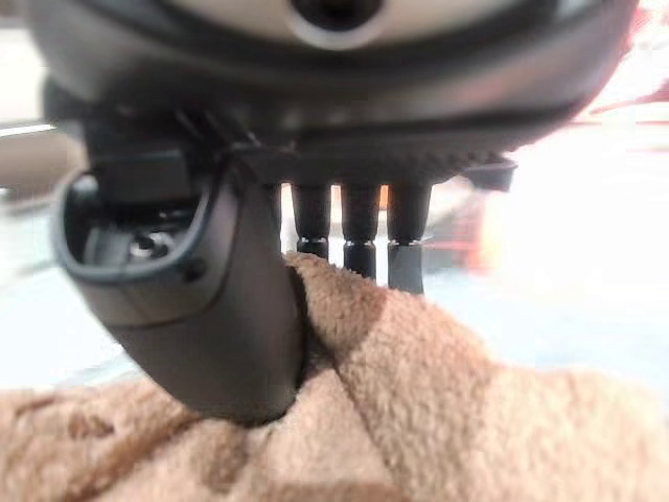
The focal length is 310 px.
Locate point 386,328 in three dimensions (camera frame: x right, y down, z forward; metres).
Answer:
(0.013, 0.017, 0.077)

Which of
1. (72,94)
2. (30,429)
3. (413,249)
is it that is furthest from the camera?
(413,249)

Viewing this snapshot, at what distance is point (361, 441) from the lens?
7.4cm

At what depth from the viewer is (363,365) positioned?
7.6 centimetres

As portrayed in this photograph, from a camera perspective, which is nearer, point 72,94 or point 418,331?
point 72,94

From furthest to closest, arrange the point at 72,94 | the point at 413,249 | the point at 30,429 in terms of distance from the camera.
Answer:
the point at 413,249 → the point at 30,429 → the point at 72,94

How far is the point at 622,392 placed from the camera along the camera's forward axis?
60 millimetres

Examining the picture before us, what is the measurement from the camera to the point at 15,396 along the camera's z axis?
0.079 m

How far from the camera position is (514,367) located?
73 millimetres

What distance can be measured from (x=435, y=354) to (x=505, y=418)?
1.8 cm

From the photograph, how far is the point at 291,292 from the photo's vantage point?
78 millimetres

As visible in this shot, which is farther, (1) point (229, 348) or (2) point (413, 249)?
(2) point (413, 249)

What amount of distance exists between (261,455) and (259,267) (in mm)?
49

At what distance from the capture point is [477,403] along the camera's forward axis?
2.67 inches

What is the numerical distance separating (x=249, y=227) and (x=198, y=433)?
2.20 inches

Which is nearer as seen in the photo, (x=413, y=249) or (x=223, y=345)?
(x=223, y=345)

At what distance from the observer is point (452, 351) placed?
7.4 cm

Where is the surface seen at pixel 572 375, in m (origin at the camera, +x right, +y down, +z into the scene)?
(0.053, 0.025, 0.069)

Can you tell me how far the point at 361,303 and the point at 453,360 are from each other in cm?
2.5

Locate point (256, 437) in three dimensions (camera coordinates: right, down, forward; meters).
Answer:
(-0.019, 0.045, 0.081)

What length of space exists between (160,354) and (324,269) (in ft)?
0.145

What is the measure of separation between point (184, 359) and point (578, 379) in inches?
3.26

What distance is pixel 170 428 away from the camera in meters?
0.079
